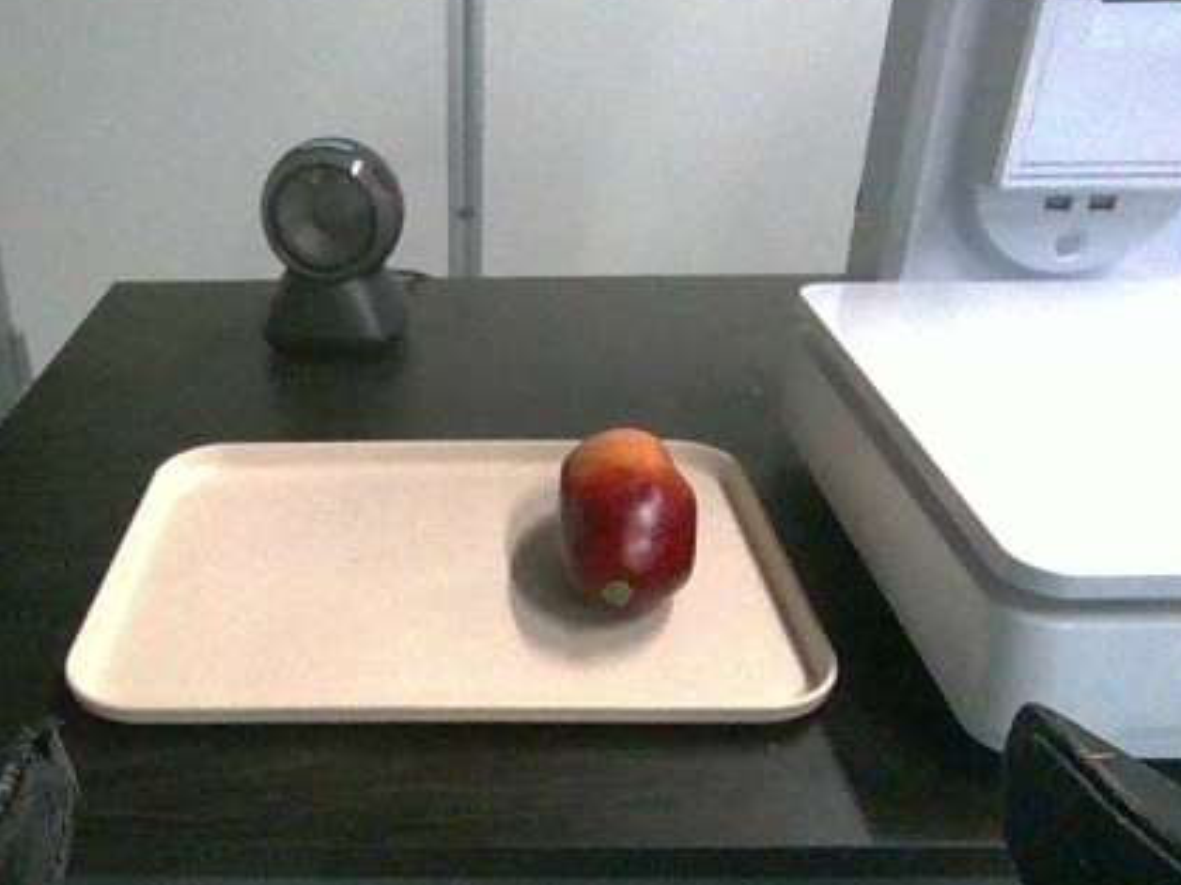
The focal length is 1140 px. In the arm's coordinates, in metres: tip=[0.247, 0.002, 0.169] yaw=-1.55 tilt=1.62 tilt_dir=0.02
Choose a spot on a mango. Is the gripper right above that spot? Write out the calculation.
Mango: pixel (629, 517)
Where the gripper would land: below the image
Gap right in the image ≈ 0.073 m
Gap up in the image ≈ 0.331 m
Image right, in the arm's axes = (cos(yaw), sin(yaw)) = (cos(-1.55), sin(-1.55)) = (0.021, -1.000)
Image up, in the arm's axes = (-sin(yaw), cos(yaw)) = (1.000, 0.021)
Move = gap right × image right + gap up × image up = 0.073 × (0.021, -1.000) + 0.331 × (1.000, 0.021) = (0.333, -0.066) m
Goal = tip + move = (0.247, 0.002) + (0.333, -0.066) = (0.580, -0.064) m
Distance to move = √(0.333² + (-0.066)²) = 0.339 m
Lined up (within 0.02 m)? 0.339 ≥ 0.02, so no
